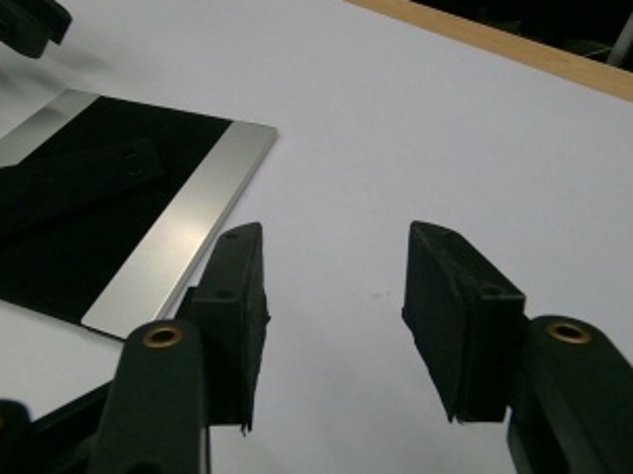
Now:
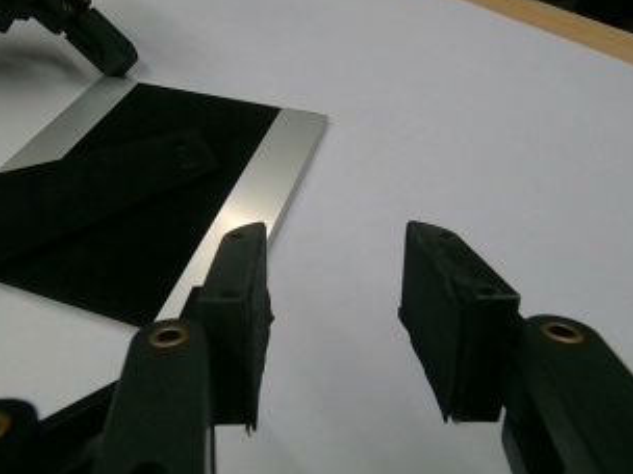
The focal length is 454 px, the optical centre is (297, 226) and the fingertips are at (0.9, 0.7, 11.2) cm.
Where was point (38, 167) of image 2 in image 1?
out of view
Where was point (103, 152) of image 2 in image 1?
[56, 159]
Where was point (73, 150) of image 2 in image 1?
[29, 157]
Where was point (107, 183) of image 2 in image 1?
[55, 189]
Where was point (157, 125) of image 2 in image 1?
[108, 136]
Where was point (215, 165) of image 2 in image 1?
[161, 172]
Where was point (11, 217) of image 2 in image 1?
out of view
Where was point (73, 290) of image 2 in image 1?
[10, 287]
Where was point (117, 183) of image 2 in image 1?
[64, 190]
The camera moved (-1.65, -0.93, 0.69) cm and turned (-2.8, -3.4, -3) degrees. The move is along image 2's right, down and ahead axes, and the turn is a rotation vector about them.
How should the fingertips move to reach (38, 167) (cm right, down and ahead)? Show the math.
Match in image 1: out of view, so can't triangulate
Estimated depth ~ 23.7 cm
Right of the camera = (x - centre x) * depth / focal length = (38 - 297) * 23.7 / 454 = -13.5 cm
Down from the camera = (y - centre y) * depth / focal length = (167 - 226) * 23.7 / 454 = -3.1 cm
From the fingertips = (right, down, depth) - fingertips = (-13.5, -3.1, 23.7) - (0.9, 0.7, 11.2) = (-14.4, -3.8, 12.5) cm
If I closed now, would that point be between the fingertips? no
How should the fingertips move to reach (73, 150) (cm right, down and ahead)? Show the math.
Match in image 1: (29, 157)
Lens distortion: too large to triangulate
Estimated depth ~ 25.4 cm
Right of the camera = (x - centre x) * depth / focal length = (73 - 297) * 25.4 / 454 = -12.5 cm
Down from the camera = (y - centre y) * depth / focal length = (150 - 226) * 25.4 / 454 = -4.3 cm
From the fingertips = (right, down, depth) - fingertips = (-12.5, -4.3, 25.4) - (0.9, 0.7, 11.2) = (-13.4, -5.0, 14.2) cm
If I closed now, would that point be between the fingertips? no
